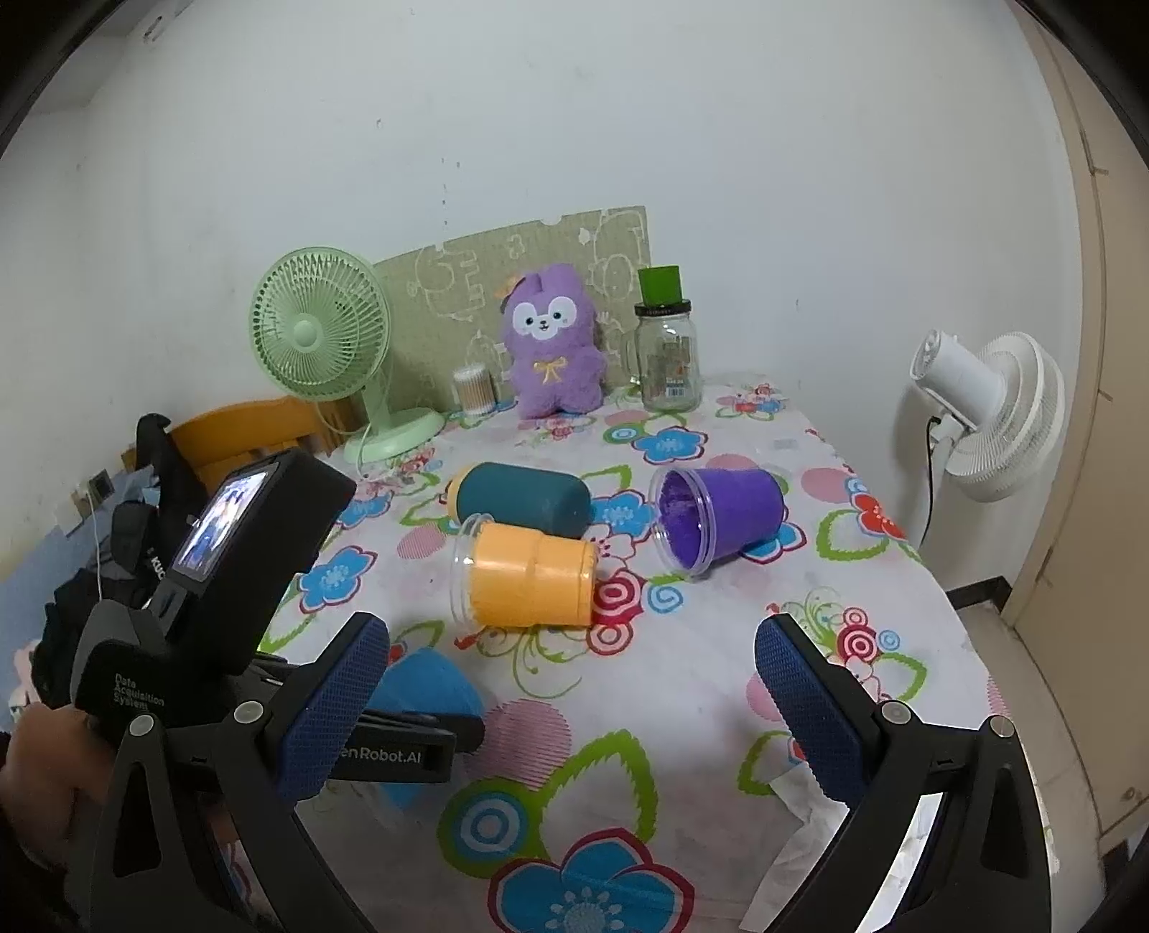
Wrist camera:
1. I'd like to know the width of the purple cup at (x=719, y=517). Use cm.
6.4 cm
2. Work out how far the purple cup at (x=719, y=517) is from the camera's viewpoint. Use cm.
25.7 cm
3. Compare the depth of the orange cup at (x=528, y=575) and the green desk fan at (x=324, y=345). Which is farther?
The green desk fan
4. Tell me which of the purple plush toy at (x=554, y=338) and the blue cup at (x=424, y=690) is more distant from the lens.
The purple plush toy
